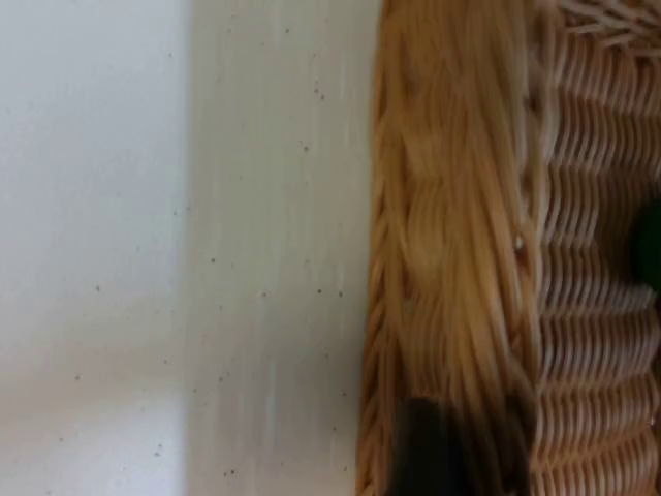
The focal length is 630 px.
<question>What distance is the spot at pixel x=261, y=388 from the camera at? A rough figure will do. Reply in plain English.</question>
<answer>About 6 inches from the camera.</answer>
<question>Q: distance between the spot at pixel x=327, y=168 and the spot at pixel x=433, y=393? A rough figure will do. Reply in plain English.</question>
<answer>~2 inches</answer>
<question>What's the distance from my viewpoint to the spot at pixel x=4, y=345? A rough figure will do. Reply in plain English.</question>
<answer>Approximately 5 inches.</answer>
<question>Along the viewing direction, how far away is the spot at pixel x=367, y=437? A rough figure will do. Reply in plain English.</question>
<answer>Around 6 inches.</answer>
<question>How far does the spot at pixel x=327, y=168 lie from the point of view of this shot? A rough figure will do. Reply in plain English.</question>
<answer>6 inches.</answer>
